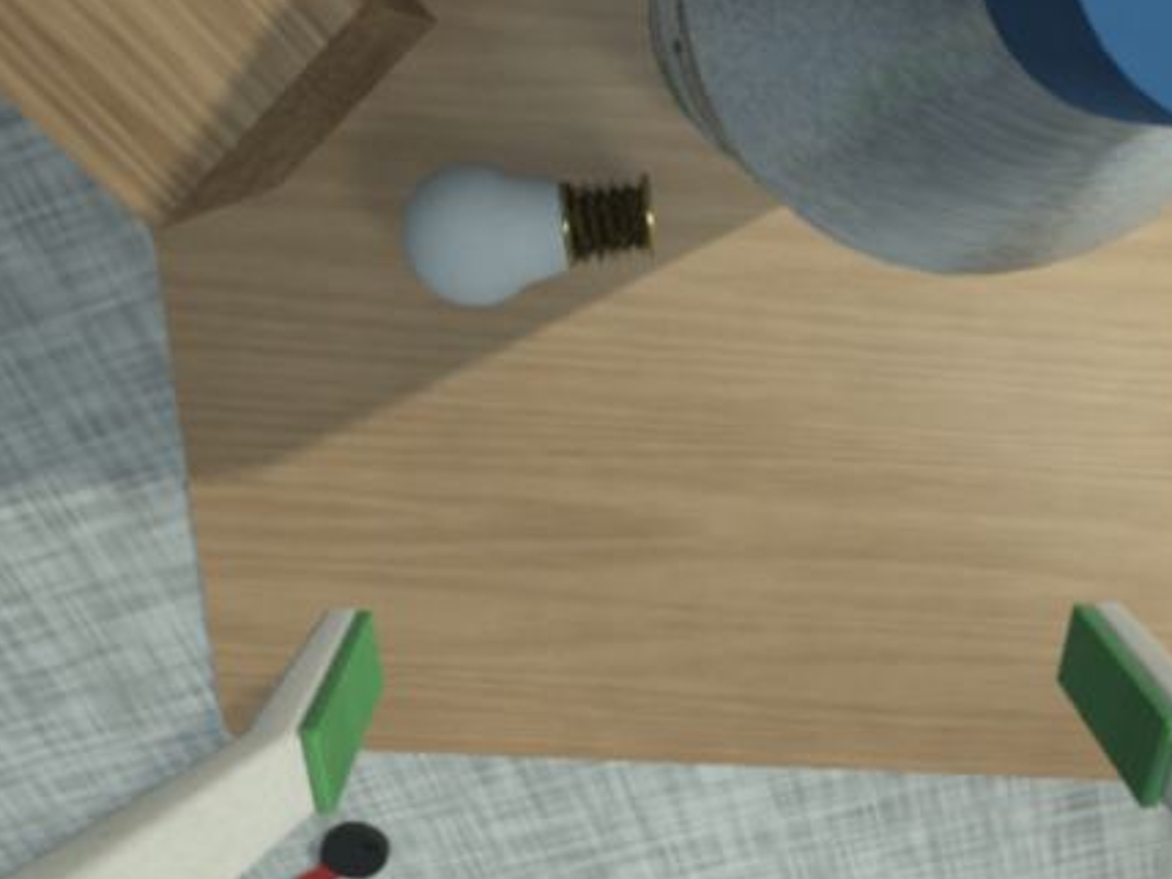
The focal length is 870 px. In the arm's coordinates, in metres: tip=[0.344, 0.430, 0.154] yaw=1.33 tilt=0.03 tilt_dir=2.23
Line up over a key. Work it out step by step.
Key: pixel (338, 861)
Going straight down, the gripper lands at: (675, 388)
Gap right in the image: about -0.095 m
Gap up in the image: about -0.141 m
Image right, in the arm's axes = (cos(yaw), sin(yaw)) = (cos(1.33), sin(1.33)) = (0.238, 0.971)
Image up, in the arm's axes = (-sin(yaw), cos(yaw)) = (-0.971, 0.238)
Move = gap right * image right + gap up * image up = -0.095 * (0.238, 0.971) + (-0.141) * (-0.971, 0.238) = (0.114, -0.126) m
New position = tip + move = (0.344, 0.430) + (0.114, -0.126) = (0.458, 0.304) m
Distance to move = sqrt(0.114^2 + (-0.126)^2) = 0.170 m
Already lined up (within 0.02 m)? 0.170 >= 0.02, so no
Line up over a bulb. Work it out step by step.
Bulb: pixel (516, 228)
Going straight down, the gripper lands at: (675, 388)
Gap right in the image: about -0.031 m
Gap up in the image: about 0.041 m
Image right, in the arm's axes = (cos(yaw), sin(yaw)) = (cos(1.33), sin(1.33)) = (0.238, 0.971)
Image up, in the arm's axes = (-sin(yaw), cos(yaw)) = (-0.971, 0.238)
Move = gap right * image right + gap up * image up = -0.031 * (0.238, 0.971) + 0.041 * (-0.971, 0.238) = (-0.047, -0.020) m
New position = tip + move = (0.344, 0.430) + (-0.047, -0.020) = (0.297, 0.410) m
Distance to move = sqrt((-0.047)^2 + (-0.020)^2) = 0.051 m
Already lined up (within 0.02 m)? 0.051 >= 0.02, so no
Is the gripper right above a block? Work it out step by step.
Block: pixel (173, 34)
Going straight down, the gripper lands at: (675, 388)
Gap right in the image: about -0.072 m
Gap up in the image: about 0.073 m
Image right, in the arm's axes = (cos(yaw), sin(yaw)) = (cos(1.33), sin(1.33)) = (0.238, 0.971)
Image up, in the arm's axes = (-sin(yaw), cos(yaw)) = (-0.971, 0.238)
Move = gap right * image right + gap up * image up = -0.072 * (0.238, 0.971) + 0.073 * (-0.971, 0.238) = (-0.088, -0.053) m
New position = tip + move = (0.344, 0.430) + (-0.088, -0.053) = (0.256, 0.377) m
Distance to move = sqrt((-0.088)^2 + (-0.053)^2) = 0.103 m
Lined up (within 0.02 m)? 0.103 >= 0.02, so no
